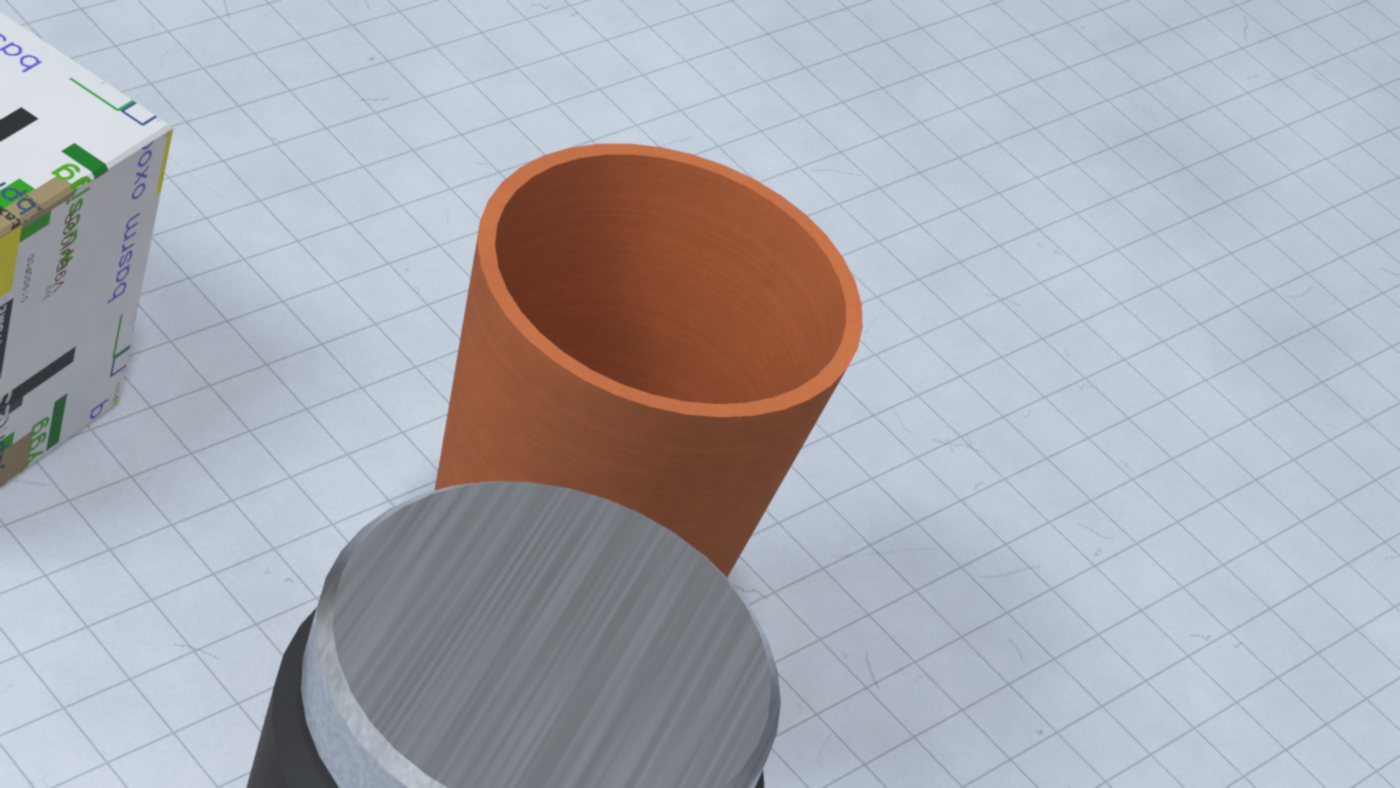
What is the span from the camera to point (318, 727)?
0.406 metres

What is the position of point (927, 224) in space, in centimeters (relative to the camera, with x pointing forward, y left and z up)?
(72.9, -5.6, 4.1)

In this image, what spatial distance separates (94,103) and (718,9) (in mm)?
245

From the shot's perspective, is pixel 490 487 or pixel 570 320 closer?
pixel 490 487

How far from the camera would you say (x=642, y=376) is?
0.566m

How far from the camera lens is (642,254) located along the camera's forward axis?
21.62 inches

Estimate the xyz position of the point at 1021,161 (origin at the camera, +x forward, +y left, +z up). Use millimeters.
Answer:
(759, -82, 59)

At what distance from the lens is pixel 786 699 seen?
1.983 feet

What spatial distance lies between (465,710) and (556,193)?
152 mm

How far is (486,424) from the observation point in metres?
0.513

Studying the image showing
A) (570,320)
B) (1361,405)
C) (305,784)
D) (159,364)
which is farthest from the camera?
(1361,405)

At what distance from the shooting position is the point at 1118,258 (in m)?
0.741

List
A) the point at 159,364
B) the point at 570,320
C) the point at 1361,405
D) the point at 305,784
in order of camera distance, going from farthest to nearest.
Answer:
the point at 1361,405
the point at 159,364
the point at 570,320
the point at 305,784

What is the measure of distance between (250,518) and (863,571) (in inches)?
5.16

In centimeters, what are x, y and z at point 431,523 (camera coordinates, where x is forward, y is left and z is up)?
(42.5, 3.8, -1.8)

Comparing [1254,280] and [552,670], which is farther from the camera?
[1254,280]

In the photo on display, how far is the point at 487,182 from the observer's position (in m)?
0.695

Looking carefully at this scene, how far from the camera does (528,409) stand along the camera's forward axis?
0.501m

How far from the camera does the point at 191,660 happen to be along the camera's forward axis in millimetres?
570

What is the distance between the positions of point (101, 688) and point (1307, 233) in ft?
1.164

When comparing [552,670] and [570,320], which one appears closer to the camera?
[552,670]

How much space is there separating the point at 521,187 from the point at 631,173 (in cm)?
2.6

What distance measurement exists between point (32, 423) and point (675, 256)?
0.134 meters
